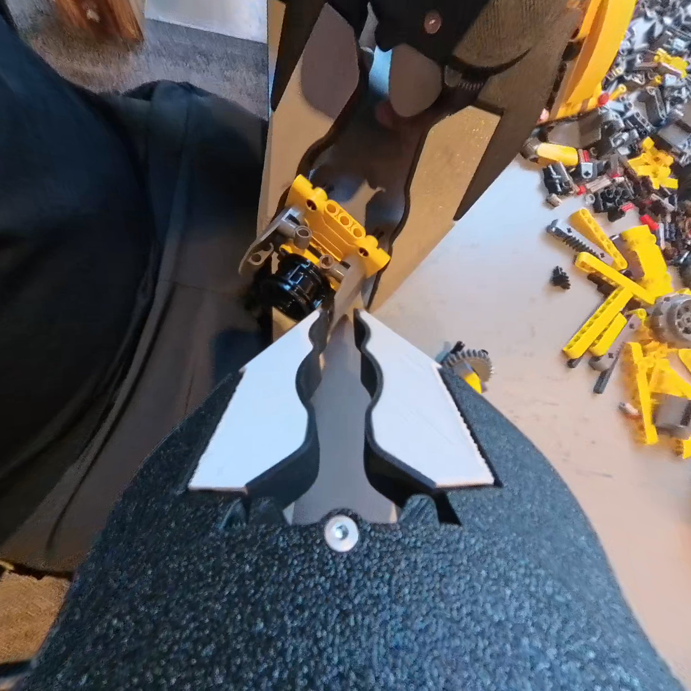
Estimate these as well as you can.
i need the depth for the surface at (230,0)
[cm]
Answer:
94.4 centimeters
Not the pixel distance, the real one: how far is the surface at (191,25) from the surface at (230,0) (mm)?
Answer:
172 millimeters
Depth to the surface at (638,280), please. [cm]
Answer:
23.4 centimeters
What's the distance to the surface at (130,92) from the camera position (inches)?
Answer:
12.0 inches
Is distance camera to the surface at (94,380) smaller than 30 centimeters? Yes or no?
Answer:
yes
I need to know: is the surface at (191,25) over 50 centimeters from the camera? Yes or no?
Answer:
yes
